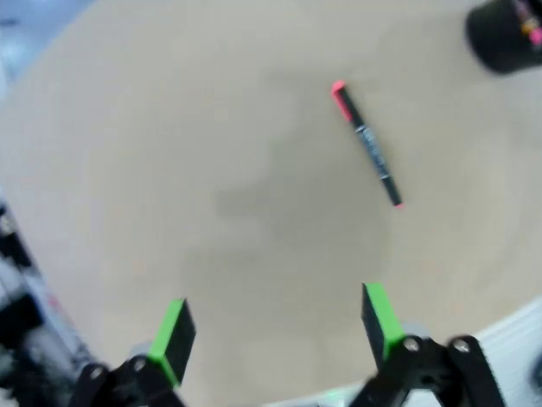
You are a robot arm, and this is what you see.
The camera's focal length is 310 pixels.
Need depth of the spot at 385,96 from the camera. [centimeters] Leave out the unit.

28.4

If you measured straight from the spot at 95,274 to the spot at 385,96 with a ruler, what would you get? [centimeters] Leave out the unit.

42.0

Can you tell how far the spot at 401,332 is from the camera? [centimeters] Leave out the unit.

10.2

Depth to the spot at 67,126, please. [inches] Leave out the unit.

13.0

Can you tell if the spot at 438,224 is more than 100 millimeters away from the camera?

yes

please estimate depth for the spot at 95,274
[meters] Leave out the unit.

0.379

